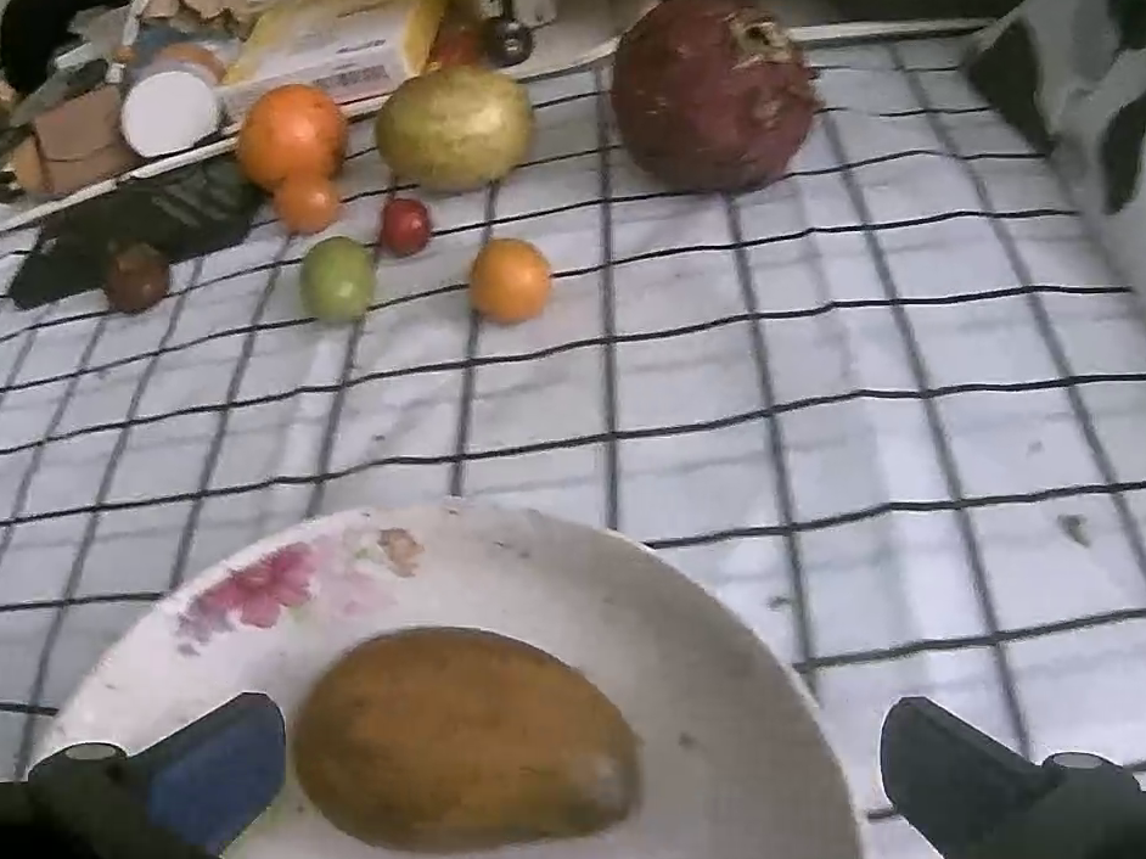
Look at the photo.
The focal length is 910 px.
object width the small orange at 512,275 ... 2.7 cm.
